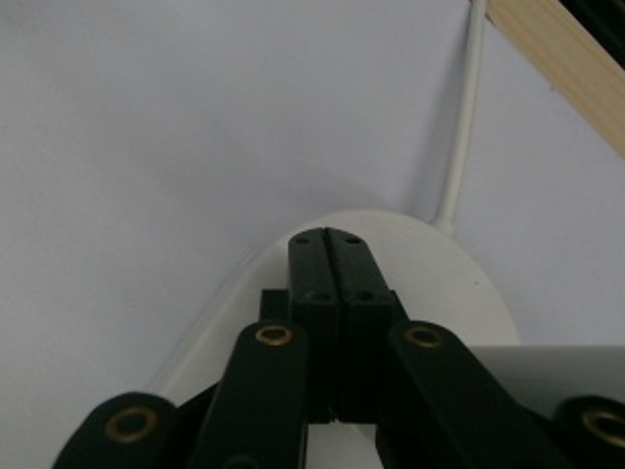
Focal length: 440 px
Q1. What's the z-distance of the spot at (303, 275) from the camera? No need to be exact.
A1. 3 in

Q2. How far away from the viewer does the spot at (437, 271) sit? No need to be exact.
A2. 5 in

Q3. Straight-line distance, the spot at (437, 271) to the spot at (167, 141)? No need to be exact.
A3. 4 in

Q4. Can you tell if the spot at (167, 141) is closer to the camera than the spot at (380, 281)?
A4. No

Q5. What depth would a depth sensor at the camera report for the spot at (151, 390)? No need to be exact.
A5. 5 in

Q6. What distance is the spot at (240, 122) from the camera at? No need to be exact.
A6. 6 in

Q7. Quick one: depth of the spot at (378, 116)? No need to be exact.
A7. 7 in

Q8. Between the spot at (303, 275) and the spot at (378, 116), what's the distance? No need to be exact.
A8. 4 in

